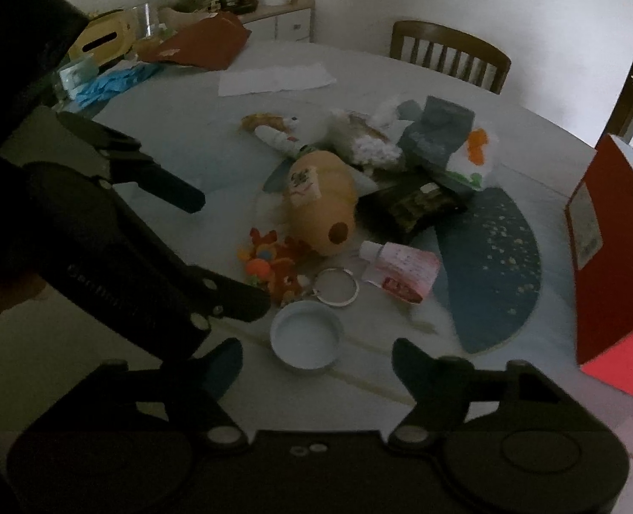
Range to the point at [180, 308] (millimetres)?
97 millimetres

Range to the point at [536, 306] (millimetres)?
198 millimetres

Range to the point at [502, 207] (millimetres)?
265 millimetres

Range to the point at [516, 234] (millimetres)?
244 millimetres

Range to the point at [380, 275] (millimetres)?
206 millimetres

